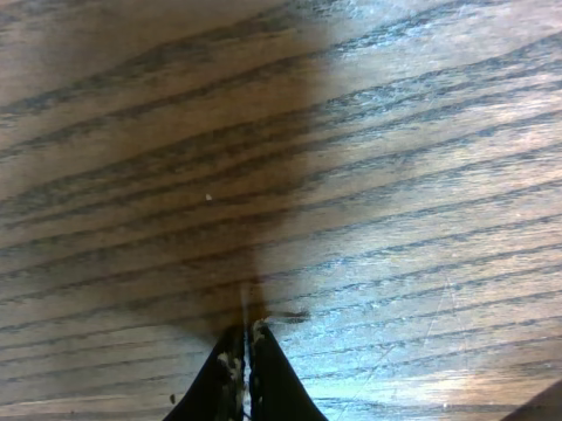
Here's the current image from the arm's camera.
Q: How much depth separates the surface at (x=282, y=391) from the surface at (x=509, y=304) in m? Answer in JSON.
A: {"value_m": 0.033}
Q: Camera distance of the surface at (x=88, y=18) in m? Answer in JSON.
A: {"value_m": 0.067}
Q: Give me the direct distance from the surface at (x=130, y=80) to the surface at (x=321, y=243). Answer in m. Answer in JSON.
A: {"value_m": 0.052}
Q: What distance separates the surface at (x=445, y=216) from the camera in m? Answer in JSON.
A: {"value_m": 0.086}
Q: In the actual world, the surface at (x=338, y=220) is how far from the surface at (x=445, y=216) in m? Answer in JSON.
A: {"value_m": 0.023}
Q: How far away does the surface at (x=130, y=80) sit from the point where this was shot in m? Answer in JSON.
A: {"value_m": 0.071}
